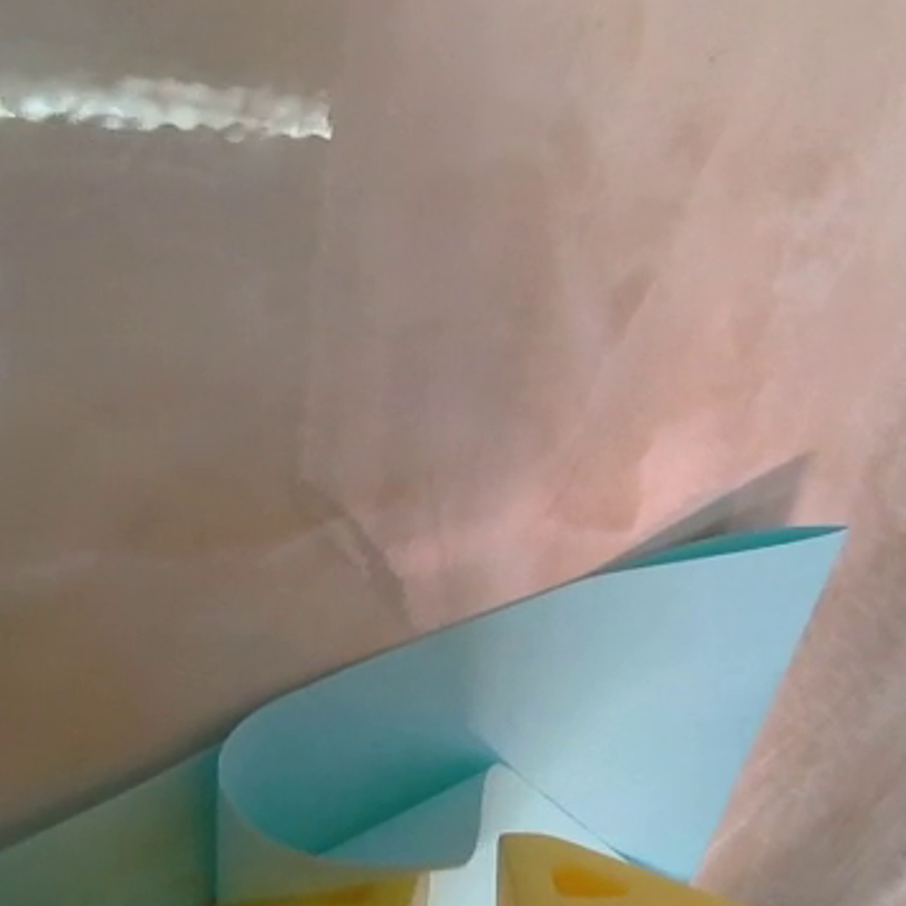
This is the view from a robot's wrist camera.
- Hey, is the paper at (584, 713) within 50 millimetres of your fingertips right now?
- Yes.
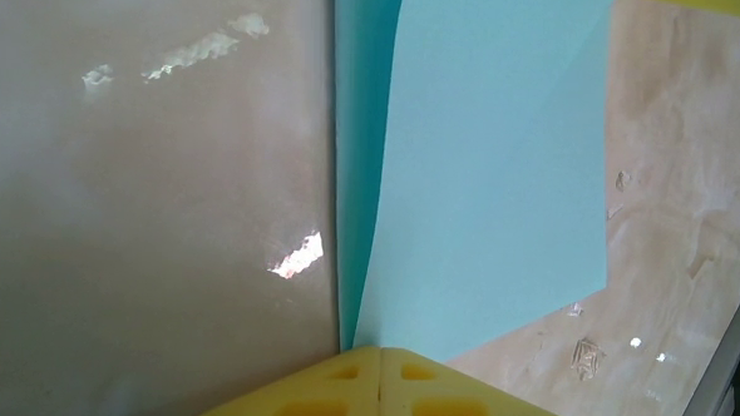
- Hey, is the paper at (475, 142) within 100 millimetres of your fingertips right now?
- Yes.
